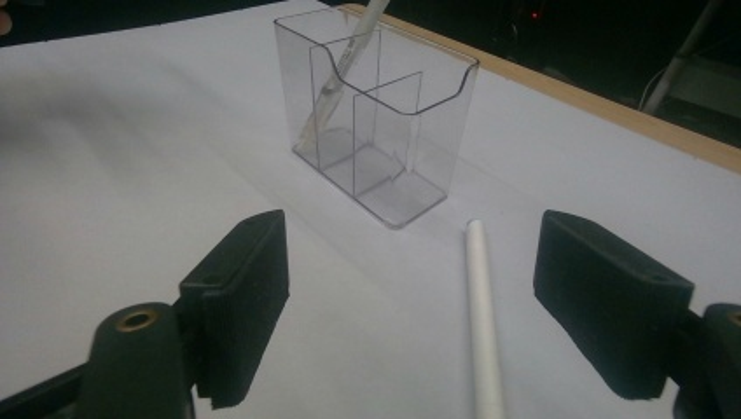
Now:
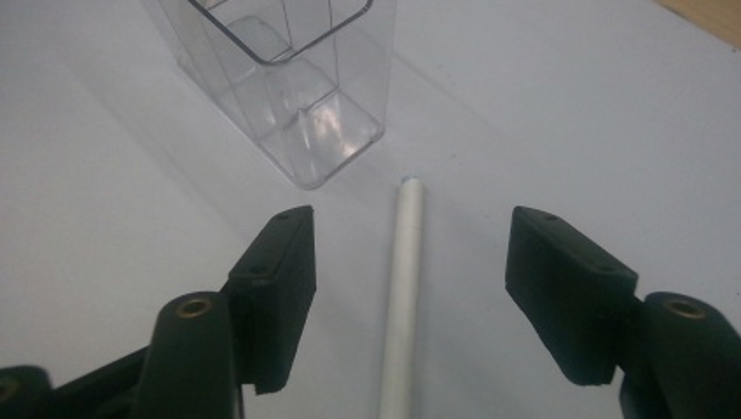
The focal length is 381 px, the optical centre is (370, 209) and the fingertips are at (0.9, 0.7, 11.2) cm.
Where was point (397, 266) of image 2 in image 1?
[474, 277]
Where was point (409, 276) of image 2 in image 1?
[485, 283]
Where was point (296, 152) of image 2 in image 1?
[385, 204]
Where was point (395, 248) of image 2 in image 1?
[470, 266]
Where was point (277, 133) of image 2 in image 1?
[371, 191]
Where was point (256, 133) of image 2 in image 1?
[354, 191]
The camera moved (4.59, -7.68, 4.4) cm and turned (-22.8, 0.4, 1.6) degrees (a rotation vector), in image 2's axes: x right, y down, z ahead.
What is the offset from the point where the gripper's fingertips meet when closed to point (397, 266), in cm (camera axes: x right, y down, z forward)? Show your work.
In image 1: (474, 277)
Lens distortion: small
With the camera's turn undone = (474, 277) rotated by (22.8, -0.4, -1.6) degrees = (472, 120)
Parallax in y = 120 - 266 = -146 px
Pixels from centre = 120 - 209 = -89 px
Depth = (focal length * move down - pixels from centre * move ahead) / parallax = (381 * (-7.68) - (-89) * 4.4) / (-146) = (-2926.08 - (-391.6)) / (-146) = -2534.48 / (-146) = 17.4 cm
Right of the camera = (x - centre x) * depth / focal length = (397 - 370) * 17.4 / 381 = 1.2 cm
Down from the camera = (y - centre y) * depth / focal length = (266 - 209) * 17.4 / 381 = 2.6 cm
Offset = (right, down, depth) - fingertips = (1.2, 2.6, 17.4) - (0.9, 0.7, 11.2) = (0.3, 1.9, 6.2) cm
Between the fingers? no
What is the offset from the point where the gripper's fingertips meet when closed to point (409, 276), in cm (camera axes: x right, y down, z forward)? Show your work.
In image 1: (485, 283)
Lens distortion: small
With the camera's turn undone = (485, 283) rotated by (22.8, -0.4, -1.6) degrees = (482, 126)
Parallax in y = 126 - 276 = -150 px
Pixels from centre = 126 - 209 = -83 px
Depth = (focal length * move down - pixels from centre * move ahead) / parallax = (381 * (-7.68) - (-83) * 4.4) / (-150) = (-2926.08 - (-365.2)) / (-150) = -2560.88 / (-150) = 17.1 cm
Right of the camera = (x - centre x) * depth / focal length = (409 - 370) * 17.1 / 381 = 1.8 cm
Down from the camera = (y - centre y) * depth / focal length = (276 - 209) * 17.1 / 381 = 3.0 cm
Offset = (right, down, depth) - fingertips = (1.8, 3.0, 17.1) - (0.9, 0.7, 11.2) = (0.9, 2.3, 5.9) cm
Between the fingers? no
